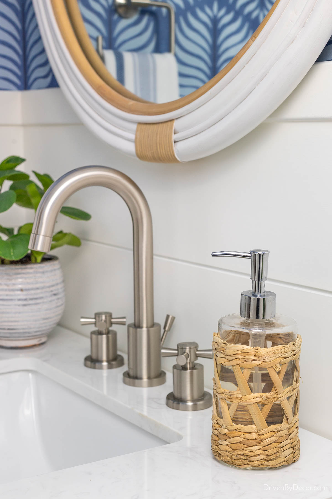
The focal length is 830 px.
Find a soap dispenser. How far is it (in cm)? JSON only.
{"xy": [256, 378], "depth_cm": 67.9}
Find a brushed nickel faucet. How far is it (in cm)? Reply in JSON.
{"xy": [142, 262], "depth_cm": 86.8}
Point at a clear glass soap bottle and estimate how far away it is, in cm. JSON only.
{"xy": [257, 335], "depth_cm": 68.8}
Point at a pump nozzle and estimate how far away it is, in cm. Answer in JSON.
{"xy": [257, 292], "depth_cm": 69.2}
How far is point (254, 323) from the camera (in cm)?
69.5
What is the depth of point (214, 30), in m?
0.814
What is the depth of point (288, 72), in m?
0.720
